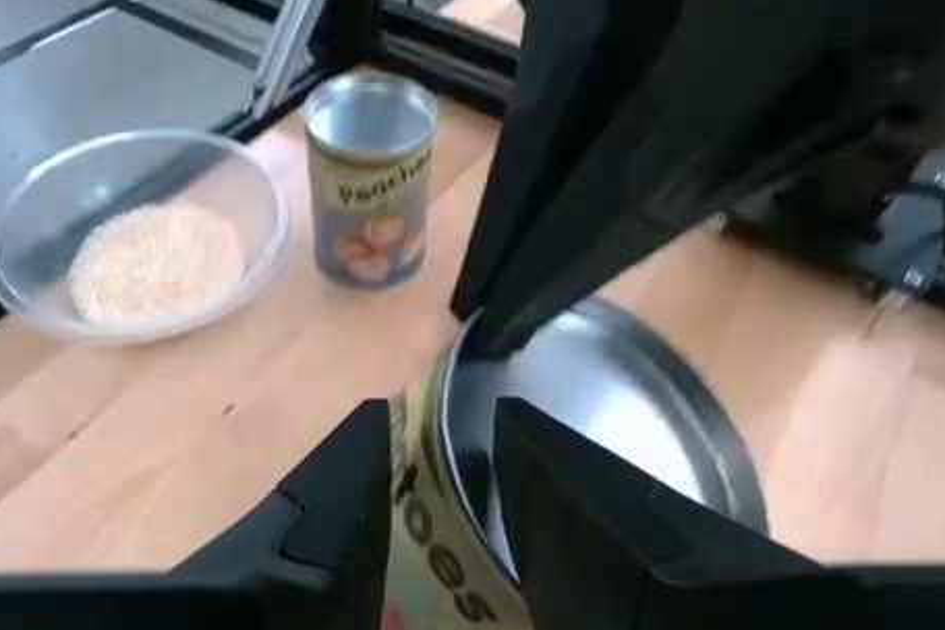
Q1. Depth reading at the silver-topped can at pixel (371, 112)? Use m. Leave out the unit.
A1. 0.339

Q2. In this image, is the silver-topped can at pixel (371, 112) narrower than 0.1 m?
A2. yes

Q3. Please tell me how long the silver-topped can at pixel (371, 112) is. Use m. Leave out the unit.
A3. 0.114

